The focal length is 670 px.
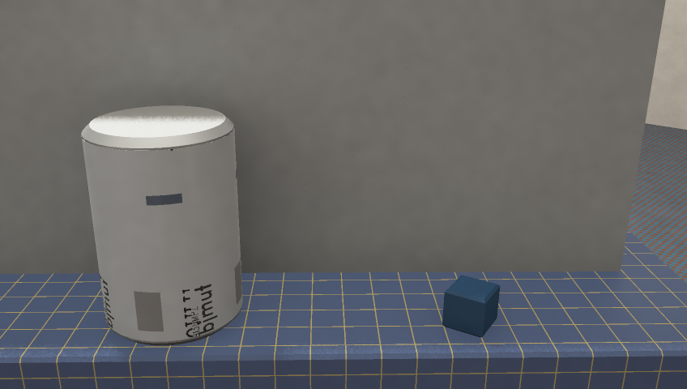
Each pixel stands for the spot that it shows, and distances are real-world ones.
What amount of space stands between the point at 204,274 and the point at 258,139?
94 mm

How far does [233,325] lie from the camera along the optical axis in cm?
36.2

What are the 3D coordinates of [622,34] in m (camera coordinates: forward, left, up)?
(0.375, -0.156, 0.090)

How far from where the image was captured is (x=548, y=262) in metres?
0.423

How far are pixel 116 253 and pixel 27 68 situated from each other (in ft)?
0.420

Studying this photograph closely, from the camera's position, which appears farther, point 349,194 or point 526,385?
point 349,194

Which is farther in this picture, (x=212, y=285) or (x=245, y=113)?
(x=245, y=113)

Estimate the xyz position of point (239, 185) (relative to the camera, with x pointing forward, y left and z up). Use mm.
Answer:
(400, 62, 6)

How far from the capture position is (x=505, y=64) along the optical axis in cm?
37.9

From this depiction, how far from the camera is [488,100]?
38.6 centimetres

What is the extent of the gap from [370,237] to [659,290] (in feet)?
0.578

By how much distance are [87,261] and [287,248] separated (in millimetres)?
124

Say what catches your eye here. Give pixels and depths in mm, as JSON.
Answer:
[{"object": "block", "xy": [471, 305], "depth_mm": 348}, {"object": "can", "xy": [165, 221], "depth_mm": 316}]

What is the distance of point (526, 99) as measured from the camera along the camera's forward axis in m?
0.386

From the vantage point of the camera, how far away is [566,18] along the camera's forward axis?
1.217 ft

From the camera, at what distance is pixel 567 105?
388 millimetres

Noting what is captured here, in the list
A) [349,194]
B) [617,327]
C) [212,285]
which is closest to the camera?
[212,285]

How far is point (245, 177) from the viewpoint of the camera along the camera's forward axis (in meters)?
0.398
